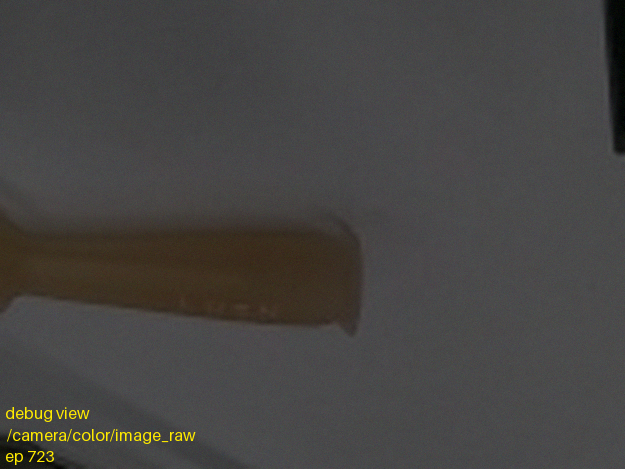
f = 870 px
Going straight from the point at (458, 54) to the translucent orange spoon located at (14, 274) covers 9.5 centimeters.
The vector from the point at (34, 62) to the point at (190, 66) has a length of 2.7 centimeters.
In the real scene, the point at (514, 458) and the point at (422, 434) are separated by 3.3 centimeters, point to point.
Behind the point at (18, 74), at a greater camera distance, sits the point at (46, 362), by 5.6 centimeters.
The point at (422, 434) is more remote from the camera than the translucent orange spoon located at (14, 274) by 6.9 centimeters.
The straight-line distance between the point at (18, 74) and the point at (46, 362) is 8.1 centimeters.
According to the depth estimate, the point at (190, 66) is 15.2 centimeters from the camera.
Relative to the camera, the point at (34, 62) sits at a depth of 14.9 centimeters.
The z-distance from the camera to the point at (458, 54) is 15.5 centimeters.
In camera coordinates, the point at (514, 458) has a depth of 25.5 centimeters.
